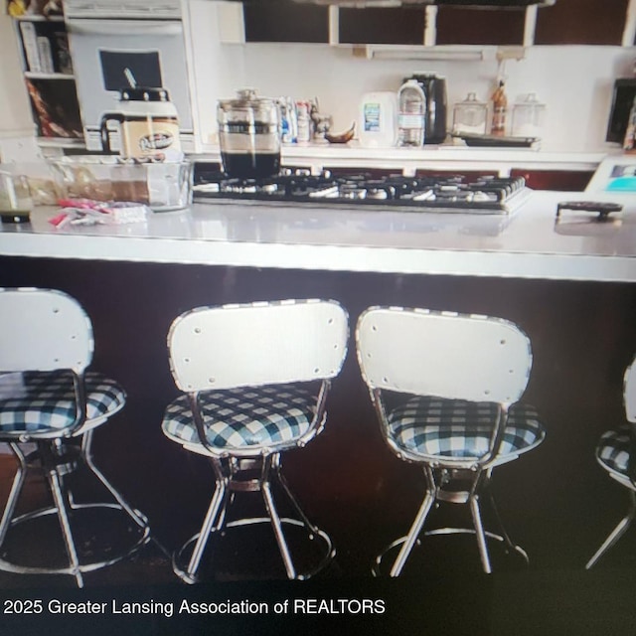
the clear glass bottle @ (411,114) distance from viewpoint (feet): 13
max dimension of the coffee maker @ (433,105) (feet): 1
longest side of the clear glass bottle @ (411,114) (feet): 1
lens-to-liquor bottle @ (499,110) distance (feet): 14
